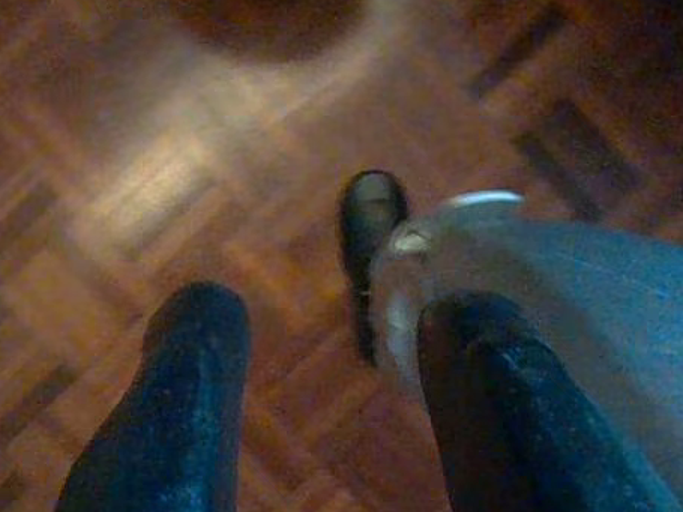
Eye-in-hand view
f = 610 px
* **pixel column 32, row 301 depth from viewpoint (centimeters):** 61.4
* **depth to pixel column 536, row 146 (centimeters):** 64.7
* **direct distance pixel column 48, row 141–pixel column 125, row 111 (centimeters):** 8.6
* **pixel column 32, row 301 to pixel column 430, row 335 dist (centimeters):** 61.9
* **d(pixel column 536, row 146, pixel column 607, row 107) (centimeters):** 8.2
